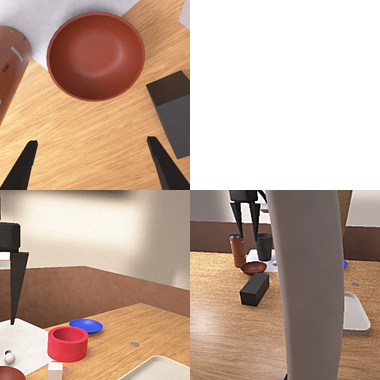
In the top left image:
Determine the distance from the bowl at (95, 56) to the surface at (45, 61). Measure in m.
0.062 m

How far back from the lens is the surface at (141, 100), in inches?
11.2 in

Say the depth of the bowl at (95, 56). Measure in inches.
9.1 in

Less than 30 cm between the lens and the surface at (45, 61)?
Yep

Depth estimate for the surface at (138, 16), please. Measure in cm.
21.3 cm

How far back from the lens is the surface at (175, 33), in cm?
22.7 cm

